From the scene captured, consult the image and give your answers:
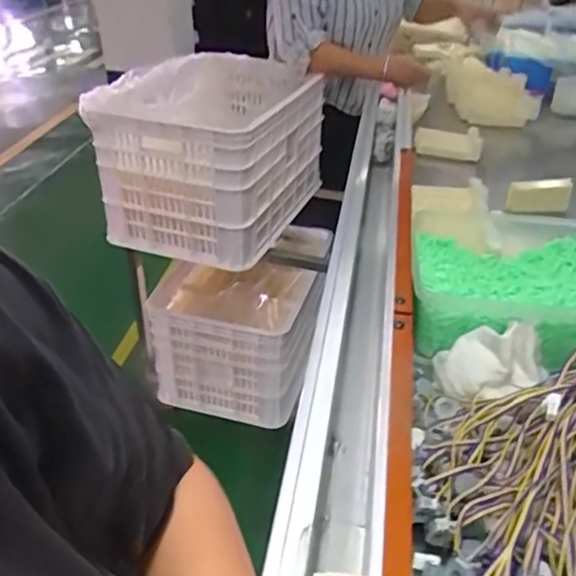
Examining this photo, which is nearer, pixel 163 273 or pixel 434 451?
pixel 434 451

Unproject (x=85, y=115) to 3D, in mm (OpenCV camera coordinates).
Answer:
(-410, -349, 1249)

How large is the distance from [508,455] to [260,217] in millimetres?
857

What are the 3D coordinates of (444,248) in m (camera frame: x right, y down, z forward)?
(0.246, -0.062, 0.967)

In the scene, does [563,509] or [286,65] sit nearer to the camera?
[563,509]

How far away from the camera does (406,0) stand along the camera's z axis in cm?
176.3

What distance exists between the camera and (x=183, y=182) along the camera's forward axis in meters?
1.233

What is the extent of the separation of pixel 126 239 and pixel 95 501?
1147mm

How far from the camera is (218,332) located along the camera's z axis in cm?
147.8

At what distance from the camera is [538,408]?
2.008 feet

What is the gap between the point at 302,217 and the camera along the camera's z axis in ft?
5.837

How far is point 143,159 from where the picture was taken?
1.231m

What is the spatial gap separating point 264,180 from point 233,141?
16.6 cm

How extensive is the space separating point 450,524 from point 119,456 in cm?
40.7

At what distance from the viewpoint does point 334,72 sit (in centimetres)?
158.0

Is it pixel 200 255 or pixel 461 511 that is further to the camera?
pixel 200 255

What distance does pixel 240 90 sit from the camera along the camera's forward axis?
1615mm

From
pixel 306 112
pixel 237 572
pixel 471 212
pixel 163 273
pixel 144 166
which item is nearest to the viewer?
pixel 237 572

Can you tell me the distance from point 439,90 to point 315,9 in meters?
0.685

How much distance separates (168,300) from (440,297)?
1.017 meters

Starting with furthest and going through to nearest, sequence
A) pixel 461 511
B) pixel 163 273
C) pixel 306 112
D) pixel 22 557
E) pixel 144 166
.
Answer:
pixel 163 273 → pixel 306 112 → pixel 144 166 → pixel 461 511 → pixel 22 557

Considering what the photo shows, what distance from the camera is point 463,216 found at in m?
1.093

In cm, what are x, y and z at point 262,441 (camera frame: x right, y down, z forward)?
(-7.1, 42.5, 169.8)
